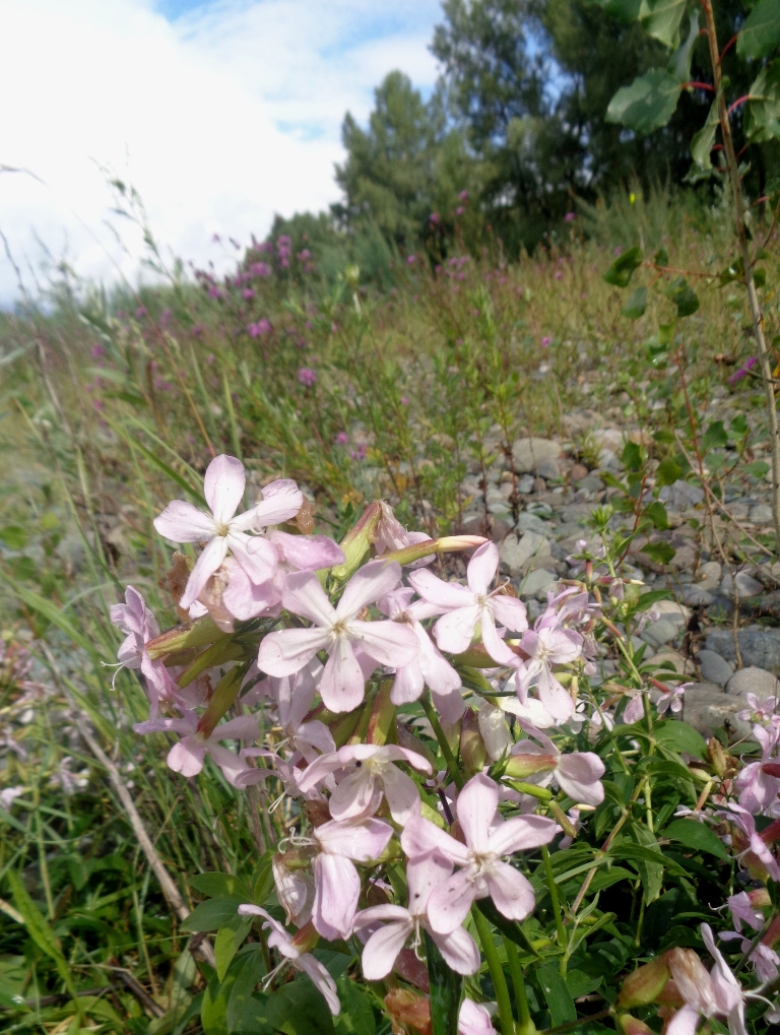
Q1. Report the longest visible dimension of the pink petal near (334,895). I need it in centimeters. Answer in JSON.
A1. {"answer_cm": 2.1}

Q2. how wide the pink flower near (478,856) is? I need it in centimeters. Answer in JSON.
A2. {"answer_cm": 2.7}

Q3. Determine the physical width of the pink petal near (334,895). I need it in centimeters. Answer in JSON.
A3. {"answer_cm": 0.8}

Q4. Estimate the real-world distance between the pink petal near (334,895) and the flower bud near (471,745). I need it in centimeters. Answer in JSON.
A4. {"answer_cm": 3.7}

